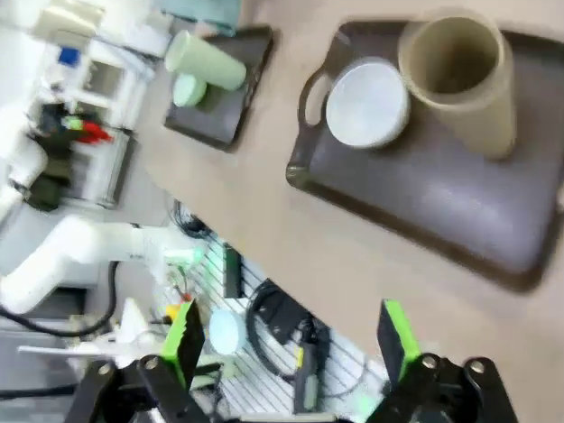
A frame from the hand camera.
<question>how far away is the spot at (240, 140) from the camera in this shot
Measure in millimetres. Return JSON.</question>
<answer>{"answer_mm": 650}</answer>
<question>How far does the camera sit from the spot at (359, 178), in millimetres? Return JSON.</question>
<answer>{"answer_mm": 438}</answer>
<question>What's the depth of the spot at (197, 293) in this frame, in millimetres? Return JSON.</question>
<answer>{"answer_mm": 934}</answer>
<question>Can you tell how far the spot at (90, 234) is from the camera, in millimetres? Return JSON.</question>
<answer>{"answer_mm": 740}</answer>
